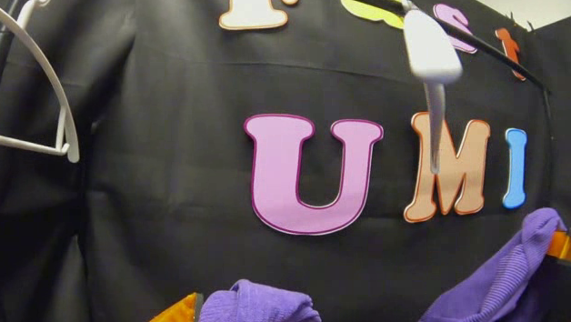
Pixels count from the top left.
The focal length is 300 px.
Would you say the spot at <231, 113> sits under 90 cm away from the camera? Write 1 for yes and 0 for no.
1

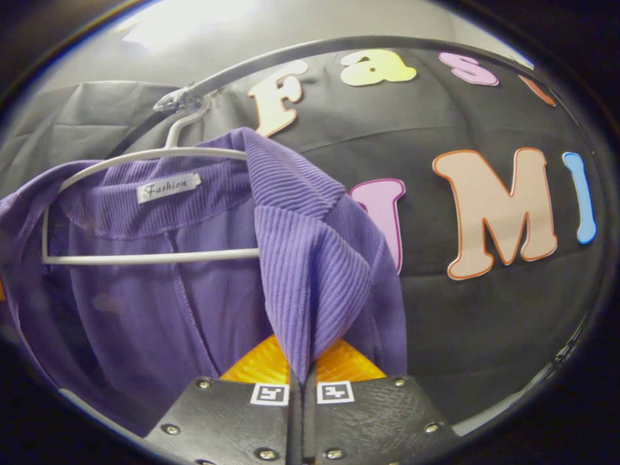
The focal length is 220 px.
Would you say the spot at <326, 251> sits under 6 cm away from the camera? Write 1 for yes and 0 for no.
0

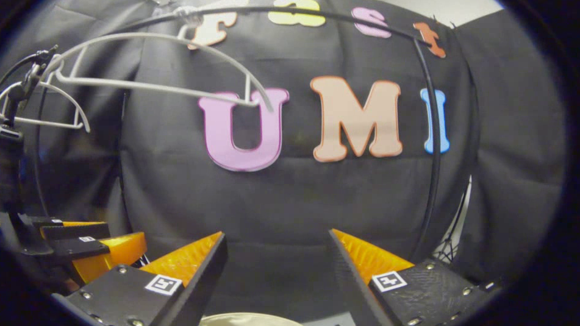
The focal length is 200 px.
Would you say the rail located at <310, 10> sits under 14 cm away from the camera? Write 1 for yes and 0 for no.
0

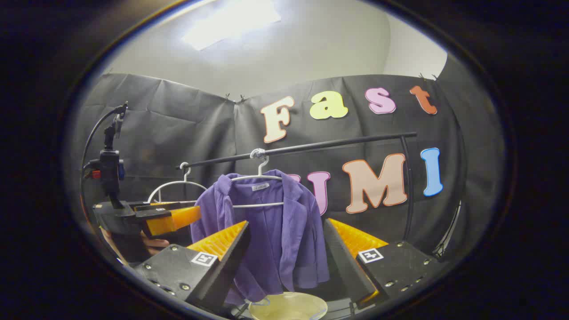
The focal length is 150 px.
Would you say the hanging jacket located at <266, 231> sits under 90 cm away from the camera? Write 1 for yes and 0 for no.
1

